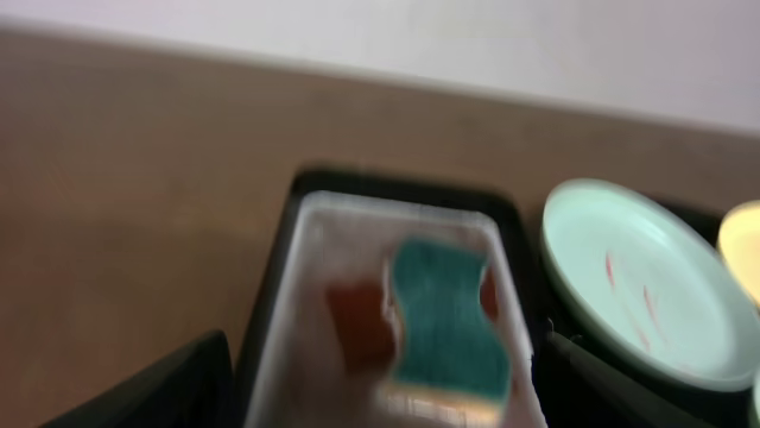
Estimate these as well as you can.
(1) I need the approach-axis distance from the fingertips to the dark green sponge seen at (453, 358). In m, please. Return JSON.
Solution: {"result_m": 0.107}
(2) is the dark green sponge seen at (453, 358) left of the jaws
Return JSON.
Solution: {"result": false}
